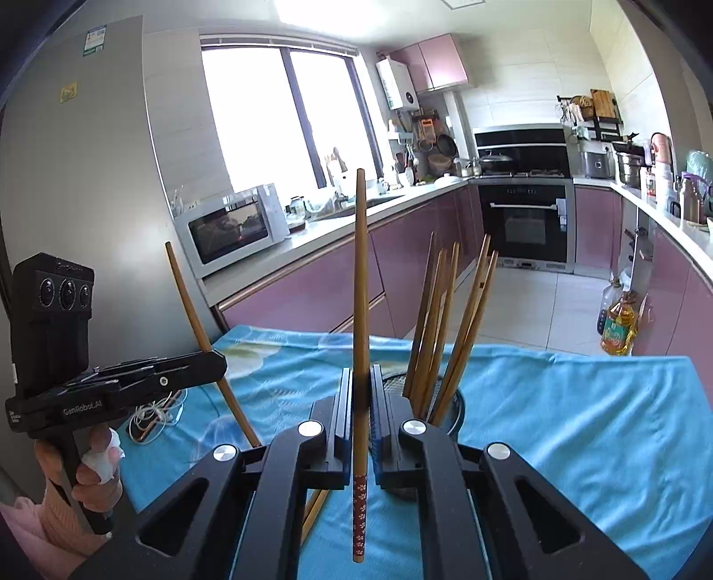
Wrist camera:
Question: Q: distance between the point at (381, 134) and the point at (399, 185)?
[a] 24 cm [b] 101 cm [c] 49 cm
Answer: c

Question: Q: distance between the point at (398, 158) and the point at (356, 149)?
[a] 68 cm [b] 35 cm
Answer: b

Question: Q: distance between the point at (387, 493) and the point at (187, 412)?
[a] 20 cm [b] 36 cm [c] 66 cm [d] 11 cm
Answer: b

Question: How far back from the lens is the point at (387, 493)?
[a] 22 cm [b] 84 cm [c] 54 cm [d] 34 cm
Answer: a

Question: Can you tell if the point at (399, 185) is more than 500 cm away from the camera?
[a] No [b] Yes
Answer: a

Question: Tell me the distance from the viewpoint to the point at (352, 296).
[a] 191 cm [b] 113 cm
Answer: b

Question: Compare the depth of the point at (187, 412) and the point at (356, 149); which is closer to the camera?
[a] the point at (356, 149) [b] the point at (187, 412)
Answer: b

